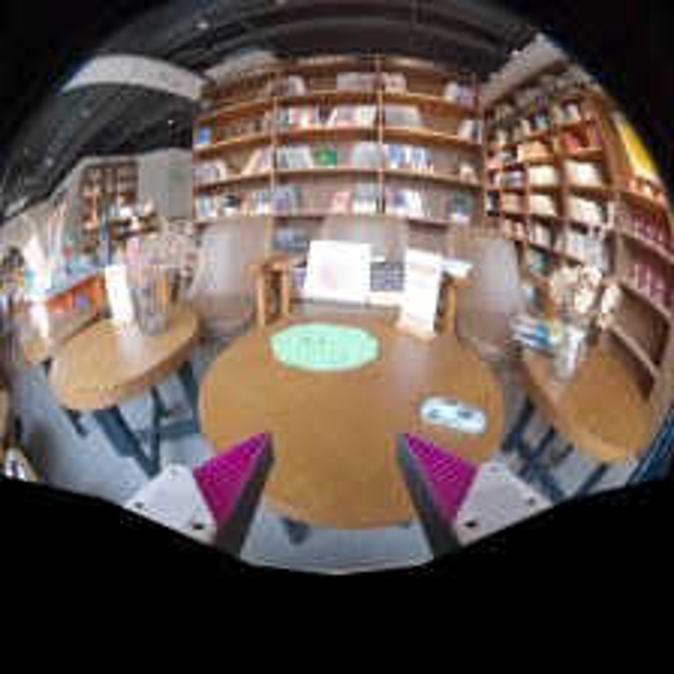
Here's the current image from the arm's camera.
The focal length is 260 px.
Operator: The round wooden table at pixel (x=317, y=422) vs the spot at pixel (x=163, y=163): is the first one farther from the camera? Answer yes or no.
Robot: No
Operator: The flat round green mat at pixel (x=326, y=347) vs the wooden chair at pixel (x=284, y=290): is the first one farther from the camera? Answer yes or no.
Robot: No
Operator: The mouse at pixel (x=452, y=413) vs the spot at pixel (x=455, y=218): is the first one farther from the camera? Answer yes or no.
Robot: No
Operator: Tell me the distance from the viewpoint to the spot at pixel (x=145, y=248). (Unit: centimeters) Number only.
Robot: 54.4
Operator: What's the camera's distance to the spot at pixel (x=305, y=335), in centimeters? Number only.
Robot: 66.8
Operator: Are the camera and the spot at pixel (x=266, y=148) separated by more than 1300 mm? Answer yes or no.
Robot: Yes
